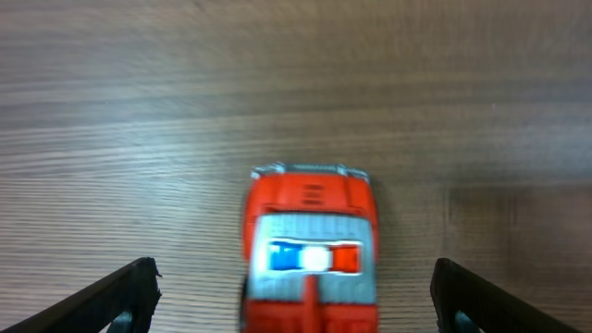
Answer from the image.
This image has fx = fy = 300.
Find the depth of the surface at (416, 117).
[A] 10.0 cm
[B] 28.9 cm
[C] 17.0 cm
[C]
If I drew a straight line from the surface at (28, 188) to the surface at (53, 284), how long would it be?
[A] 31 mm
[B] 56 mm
[B]
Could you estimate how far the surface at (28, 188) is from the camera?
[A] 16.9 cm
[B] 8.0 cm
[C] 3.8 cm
[A]
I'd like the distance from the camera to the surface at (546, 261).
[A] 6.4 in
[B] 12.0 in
[A]
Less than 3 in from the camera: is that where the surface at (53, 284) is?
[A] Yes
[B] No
[B]
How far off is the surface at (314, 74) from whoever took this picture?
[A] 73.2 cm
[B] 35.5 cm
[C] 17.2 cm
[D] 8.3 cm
[C]
